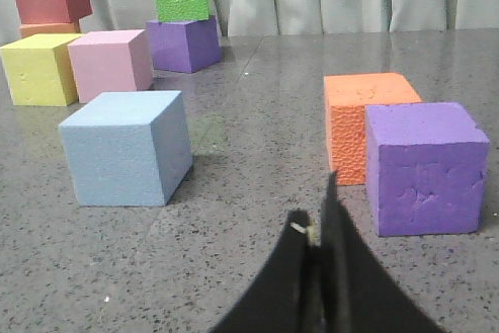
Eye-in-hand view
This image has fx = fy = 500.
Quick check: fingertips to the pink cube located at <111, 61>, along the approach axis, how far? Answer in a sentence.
I'd say 38.8cm.

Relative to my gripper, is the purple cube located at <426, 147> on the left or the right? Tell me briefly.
The purple cube located at <426, 147>? right.

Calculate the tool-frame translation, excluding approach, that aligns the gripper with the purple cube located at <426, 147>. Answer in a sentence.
Move 5.8cm right and 4.0cm down.

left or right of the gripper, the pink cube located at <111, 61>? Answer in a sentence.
For the pink cube located at <111, 61>, it's left.

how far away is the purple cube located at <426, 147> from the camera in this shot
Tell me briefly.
Looks like 26.4cm.

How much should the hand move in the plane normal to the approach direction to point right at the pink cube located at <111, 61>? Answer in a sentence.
The gripper should go 20.4cm left and 6.0cm down.

